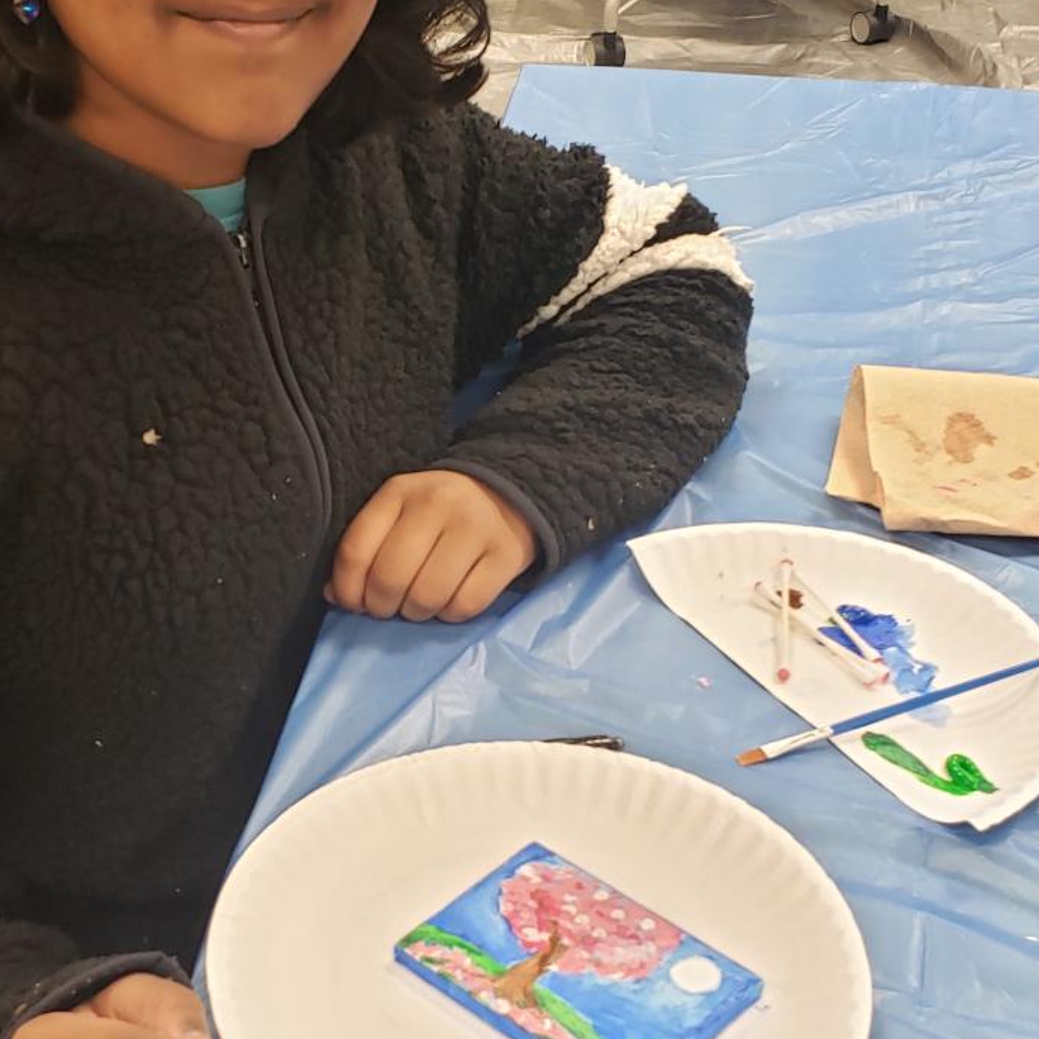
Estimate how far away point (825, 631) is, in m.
0.797
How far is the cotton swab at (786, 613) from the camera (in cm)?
82.6
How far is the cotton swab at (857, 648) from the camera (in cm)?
82.1
